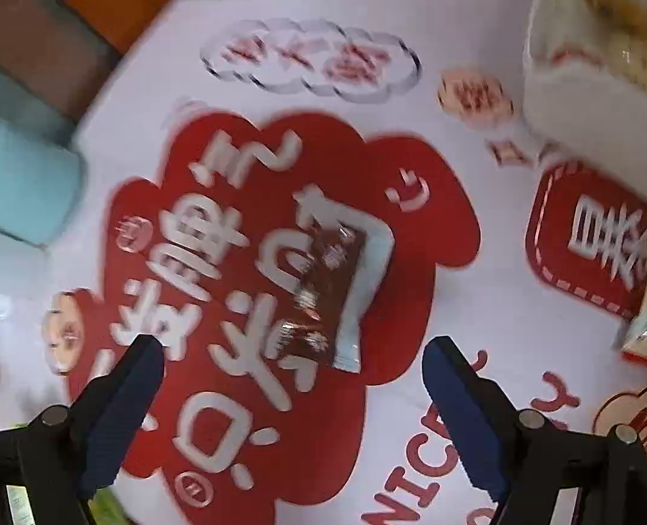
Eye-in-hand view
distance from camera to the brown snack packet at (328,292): 9 inches
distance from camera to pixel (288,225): 10 inches
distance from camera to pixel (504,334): 8 inches
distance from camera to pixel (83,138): 14 inches
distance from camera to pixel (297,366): 9 inches
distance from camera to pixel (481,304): 8 inches
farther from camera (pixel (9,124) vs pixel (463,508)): pixel (9,124)
